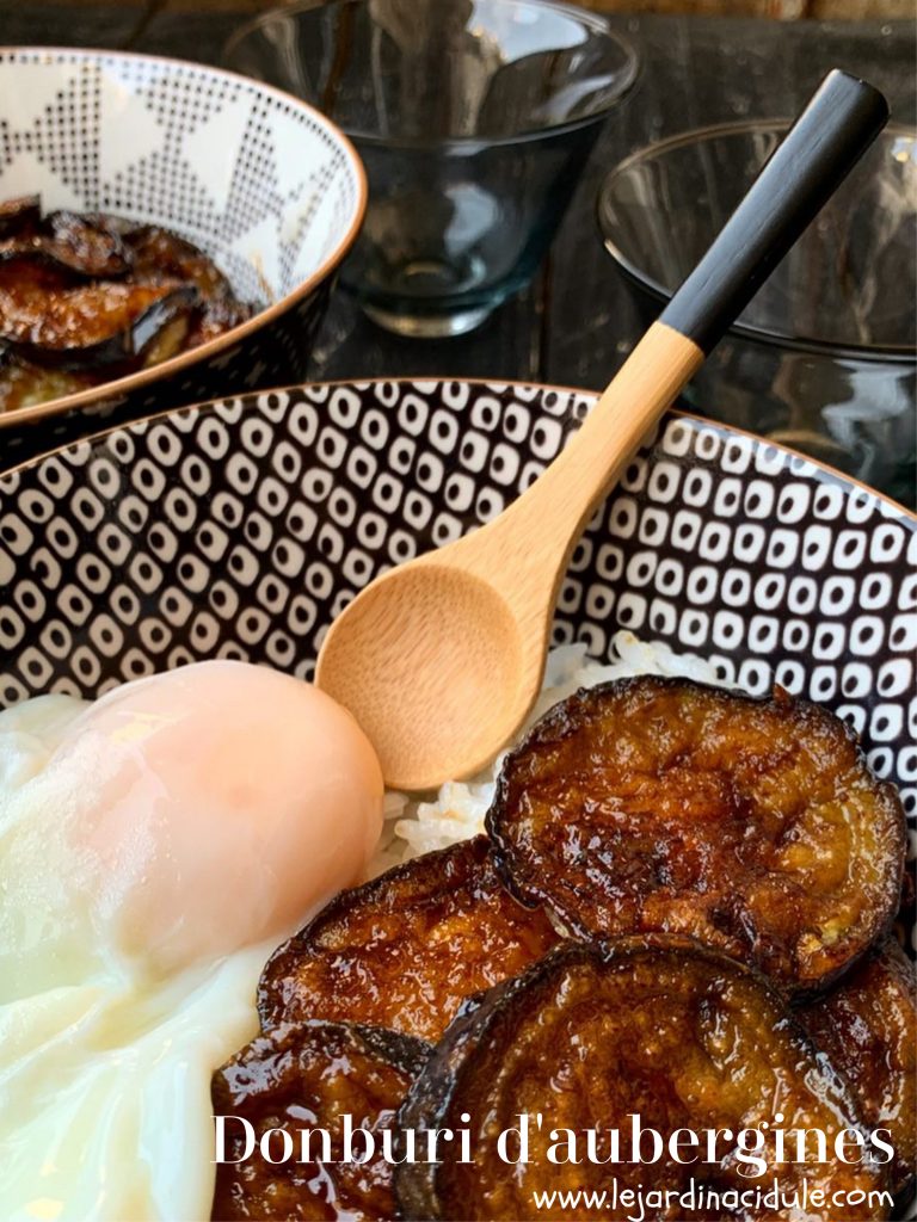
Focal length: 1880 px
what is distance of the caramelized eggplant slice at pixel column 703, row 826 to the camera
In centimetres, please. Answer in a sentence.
In camera coordinates, the caramelized eggplant slice at pixel column 703, row 826 has a depth of 25.7 centimetres.
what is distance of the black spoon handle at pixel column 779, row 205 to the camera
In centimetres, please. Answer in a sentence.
In camera coordinates, the black spoon handle at pixel column 779, row 205 has a depth of 27.9 centimetres.
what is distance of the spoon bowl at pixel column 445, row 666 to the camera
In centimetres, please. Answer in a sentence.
In camera coordinates, the spoon bowl at pixel column 445, row 666 has a depth of 28.7 centimetres.
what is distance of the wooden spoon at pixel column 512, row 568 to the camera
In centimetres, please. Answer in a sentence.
In camera coordinates, the wooden spoon at pixel column 512, row 568 has a depth of 28.1 centimetres.
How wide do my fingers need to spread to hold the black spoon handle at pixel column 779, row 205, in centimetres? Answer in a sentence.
The black spoon handle at pixel column 779, row 205 measures 1.0 centimetres across.
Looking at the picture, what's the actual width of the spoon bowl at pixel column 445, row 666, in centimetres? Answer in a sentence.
To fit around the spoon bowl at pixel column 445, row 666, the fingers should spread 3.3 centimetres.
